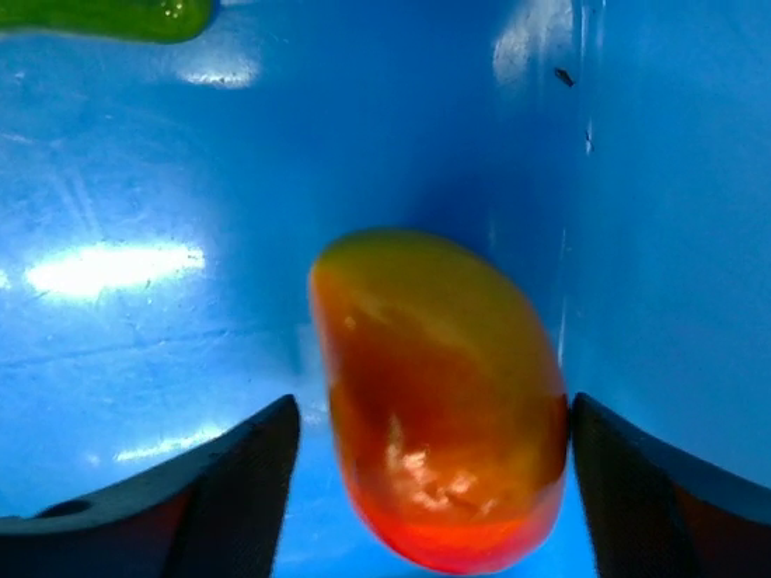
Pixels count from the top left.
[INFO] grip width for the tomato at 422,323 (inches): 2.2
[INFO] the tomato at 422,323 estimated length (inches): 3.3
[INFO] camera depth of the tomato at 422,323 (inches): 4.6
